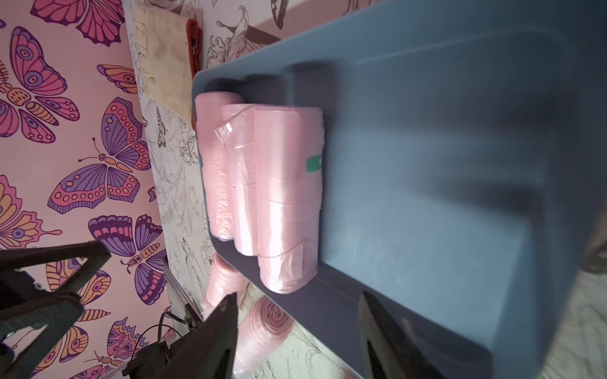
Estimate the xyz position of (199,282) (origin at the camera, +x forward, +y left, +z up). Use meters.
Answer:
(0.474, 0.221, -0.201)

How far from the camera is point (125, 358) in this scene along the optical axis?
690mm

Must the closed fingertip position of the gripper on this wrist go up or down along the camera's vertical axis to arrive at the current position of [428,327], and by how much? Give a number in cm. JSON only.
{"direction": "down", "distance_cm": 3.5}

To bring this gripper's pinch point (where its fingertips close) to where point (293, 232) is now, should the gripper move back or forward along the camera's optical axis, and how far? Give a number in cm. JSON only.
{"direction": "forward", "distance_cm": 5.7}

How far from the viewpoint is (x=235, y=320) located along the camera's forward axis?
0.091m

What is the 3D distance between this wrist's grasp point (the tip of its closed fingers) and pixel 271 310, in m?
0.138

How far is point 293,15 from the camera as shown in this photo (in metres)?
0.165

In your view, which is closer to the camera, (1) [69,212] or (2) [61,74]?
(2) [61,74]

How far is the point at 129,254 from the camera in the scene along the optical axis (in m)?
0.641

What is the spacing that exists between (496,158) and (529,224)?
31 millimetres

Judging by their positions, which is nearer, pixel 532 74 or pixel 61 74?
pixel 532 74

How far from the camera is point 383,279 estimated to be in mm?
153

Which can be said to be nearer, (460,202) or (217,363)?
(217,363)

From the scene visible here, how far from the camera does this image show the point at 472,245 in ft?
0.368

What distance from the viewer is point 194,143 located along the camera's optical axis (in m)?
0.348

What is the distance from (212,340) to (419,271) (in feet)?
0.398

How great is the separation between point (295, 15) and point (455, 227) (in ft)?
0.575

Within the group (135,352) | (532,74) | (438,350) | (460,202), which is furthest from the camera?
(135,352)

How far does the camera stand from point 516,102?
0.301ft

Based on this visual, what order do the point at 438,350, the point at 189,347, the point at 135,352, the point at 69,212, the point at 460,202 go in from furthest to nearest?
the point at 135,352 > the point at 69,212 > the point at 438,350 > the point at 460,202 > the point at 189,347

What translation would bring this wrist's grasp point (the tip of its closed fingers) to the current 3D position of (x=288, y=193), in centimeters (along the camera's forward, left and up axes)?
(4.8, 0.7, 4.6)

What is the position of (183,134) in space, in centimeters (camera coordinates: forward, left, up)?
(37.3, 20.0, 8.3)

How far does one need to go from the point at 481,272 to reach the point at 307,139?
0.387ft

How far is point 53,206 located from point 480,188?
0.791 m

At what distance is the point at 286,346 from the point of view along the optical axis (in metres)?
0.268

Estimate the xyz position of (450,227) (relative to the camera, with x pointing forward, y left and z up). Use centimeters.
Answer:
(11.7, -8.4, -2.2)

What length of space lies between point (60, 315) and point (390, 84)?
21.7 centimetres
